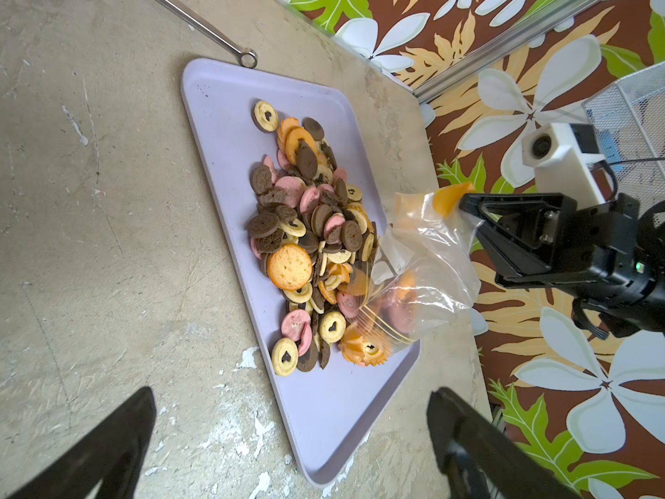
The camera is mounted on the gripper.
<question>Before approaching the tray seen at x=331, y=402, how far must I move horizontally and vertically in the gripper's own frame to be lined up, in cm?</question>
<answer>It's 3.8 cm right and 17.8 cm down.</answer>
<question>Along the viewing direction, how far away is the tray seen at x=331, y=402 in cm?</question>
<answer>Close to 29.0 cm.</answer>
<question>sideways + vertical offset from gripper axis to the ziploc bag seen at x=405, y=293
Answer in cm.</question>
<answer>Shift 9.6 cm right and 5.5 cm down.</answer>
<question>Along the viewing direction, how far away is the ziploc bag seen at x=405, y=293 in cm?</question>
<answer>Close to 24.1 cm.</answer>
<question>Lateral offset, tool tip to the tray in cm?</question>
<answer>Looks like 3.8 cm right.</answer>
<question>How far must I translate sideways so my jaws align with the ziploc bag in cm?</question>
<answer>My estimate is 9.6 cm right.</answer>
